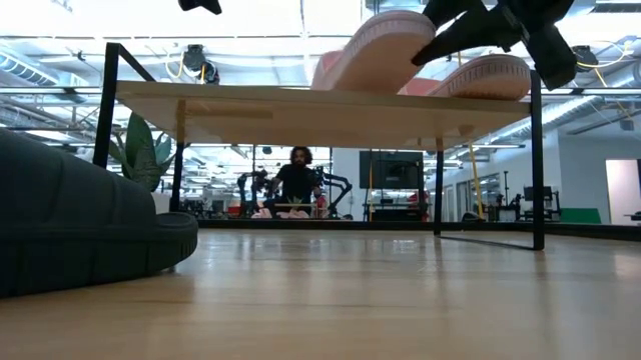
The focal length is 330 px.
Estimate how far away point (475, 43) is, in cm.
28.5
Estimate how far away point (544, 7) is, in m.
0.261
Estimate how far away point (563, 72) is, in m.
0.220
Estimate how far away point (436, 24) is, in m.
0.299
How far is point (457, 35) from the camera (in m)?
0.265
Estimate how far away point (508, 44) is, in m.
0.272
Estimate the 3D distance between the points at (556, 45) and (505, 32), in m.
0.042
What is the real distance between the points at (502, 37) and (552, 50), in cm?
4.8
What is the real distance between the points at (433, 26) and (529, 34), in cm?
9.4
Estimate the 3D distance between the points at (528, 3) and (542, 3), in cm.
2.6
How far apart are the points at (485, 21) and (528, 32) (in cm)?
3.2
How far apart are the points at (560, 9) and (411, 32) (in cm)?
12.5
